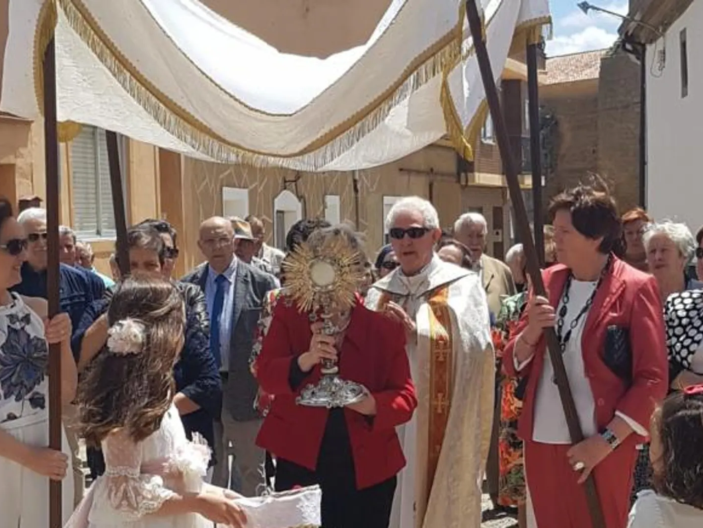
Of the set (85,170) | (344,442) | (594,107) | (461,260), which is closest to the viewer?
(344,442)

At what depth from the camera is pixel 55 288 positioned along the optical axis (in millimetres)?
3581

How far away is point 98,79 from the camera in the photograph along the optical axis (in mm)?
4247

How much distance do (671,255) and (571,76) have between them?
31.3 m

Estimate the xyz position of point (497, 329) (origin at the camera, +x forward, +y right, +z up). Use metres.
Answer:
(6.22, 0.90, -0.40)

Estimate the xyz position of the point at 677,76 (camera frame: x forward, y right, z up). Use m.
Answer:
(14.61, 4.68, 2.68)

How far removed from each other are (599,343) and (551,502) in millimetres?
712

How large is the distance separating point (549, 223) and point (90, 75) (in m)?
2.40

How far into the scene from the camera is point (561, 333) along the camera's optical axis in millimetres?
4248

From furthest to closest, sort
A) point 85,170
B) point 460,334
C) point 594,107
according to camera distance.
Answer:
point 594,107, point 85,170, point 460,334

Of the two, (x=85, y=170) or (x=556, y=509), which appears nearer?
(x=556, y=509)

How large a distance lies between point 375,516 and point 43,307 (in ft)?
5.16

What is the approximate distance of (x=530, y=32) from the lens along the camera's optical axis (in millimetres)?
4231

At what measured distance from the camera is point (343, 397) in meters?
3.85

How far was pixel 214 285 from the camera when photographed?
19.3ft

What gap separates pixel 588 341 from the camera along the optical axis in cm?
413

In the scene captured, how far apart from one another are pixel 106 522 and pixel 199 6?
2438 mm

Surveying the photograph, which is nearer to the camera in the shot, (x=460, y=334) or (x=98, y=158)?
(x=460, y=334)

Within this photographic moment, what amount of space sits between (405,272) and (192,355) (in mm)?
1106

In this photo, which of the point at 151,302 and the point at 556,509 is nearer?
the point at 151,302

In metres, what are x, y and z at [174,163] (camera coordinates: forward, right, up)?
(13.29, -2.36, 1.34)

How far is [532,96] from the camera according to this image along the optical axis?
4444 millimetres

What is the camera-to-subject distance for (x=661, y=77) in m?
16.1
